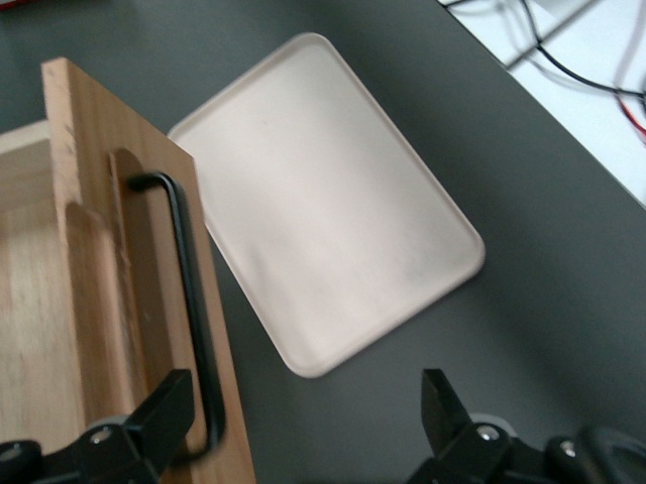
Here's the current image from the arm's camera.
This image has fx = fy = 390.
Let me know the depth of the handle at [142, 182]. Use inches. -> 8.8
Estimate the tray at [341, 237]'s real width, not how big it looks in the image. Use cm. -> 27.5
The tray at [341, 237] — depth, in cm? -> 48.8
